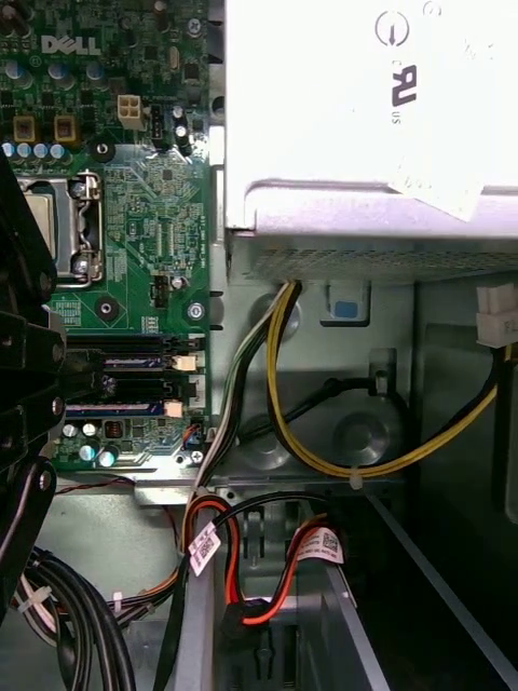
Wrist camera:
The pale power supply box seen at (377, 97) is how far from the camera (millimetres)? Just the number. 69
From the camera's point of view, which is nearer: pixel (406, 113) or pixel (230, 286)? pixel (406, 113)
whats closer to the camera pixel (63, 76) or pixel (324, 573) pixel (324, 573)
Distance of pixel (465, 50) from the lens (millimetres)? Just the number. 69
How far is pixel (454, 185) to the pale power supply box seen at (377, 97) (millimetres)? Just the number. 19
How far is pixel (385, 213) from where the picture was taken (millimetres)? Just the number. 71
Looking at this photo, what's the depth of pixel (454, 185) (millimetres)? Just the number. 70
